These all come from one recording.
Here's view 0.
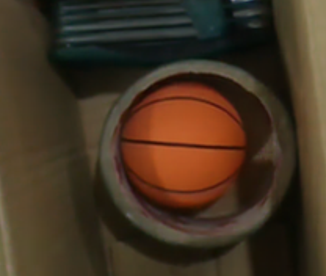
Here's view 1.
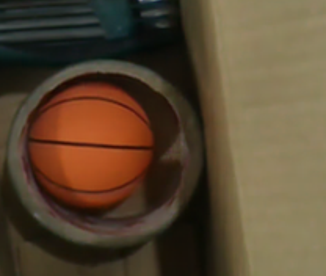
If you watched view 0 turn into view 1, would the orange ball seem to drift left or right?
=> Left.
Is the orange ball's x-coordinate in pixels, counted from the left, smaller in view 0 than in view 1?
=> No.
